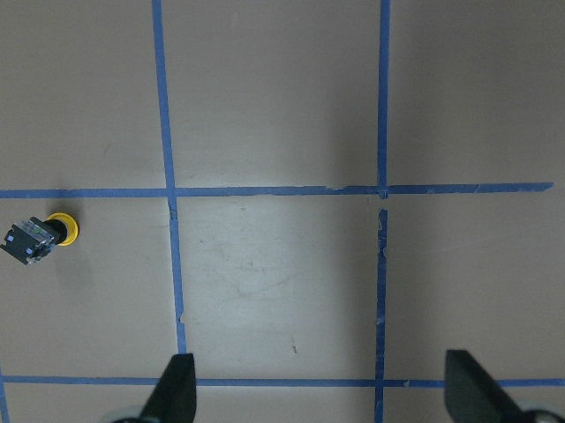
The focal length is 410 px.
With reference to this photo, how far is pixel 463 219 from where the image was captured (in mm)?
462

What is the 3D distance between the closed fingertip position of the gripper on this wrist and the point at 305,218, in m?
0.31

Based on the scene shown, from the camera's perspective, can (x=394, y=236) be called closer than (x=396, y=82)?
No

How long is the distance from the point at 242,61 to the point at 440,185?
25.7cm

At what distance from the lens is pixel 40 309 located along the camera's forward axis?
0.50 metres

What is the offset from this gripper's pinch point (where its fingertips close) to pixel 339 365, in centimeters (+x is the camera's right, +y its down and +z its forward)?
(5.4, 12.9, 34.0)

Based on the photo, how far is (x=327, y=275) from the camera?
480 mm

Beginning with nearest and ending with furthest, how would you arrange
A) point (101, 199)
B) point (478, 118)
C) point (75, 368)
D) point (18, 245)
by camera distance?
point (18, 245)
point (478, 118)
point (101, 199)
point (75, 368)

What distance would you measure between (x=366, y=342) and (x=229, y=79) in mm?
344

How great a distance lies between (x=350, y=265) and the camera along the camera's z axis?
477mm

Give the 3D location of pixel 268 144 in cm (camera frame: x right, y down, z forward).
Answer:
(-1.8, -7.7, 45.5)

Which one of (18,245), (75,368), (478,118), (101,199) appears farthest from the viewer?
(75,368)

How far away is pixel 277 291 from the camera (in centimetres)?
48.6

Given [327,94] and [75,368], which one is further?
[75,368]

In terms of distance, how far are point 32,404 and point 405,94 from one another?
1.966ft

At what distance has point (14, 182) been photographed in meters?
0.48

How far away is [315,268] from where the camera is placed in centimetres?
47.9

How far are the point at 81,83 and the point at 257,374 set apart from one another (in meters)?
0.40

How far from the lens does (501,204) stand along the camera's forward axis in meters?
0.46

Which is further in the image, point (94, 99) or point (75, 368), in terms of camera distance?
point (75, 368)

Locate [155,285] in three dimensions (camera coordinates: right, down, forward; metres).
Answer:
(-0.155, 0.088, 0.491)

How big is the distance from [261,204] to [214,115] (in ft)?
0.37

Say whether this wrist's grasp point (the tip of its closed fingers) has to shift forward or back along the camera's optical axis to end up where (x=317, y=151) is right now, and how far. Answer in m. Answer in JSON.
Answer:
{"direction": "forward", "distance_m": 0.294}

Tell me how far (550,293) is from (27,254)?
57.3cm

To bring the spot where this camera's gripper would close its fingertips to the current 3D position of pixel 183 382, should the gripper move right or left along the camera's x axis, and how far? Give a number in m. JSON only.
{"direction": "left", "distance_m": 0.045}

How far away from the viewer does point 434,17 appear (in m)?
0.42

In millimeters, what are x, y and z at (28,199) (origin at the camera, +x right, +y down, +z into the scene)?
(-300, -16, 479)
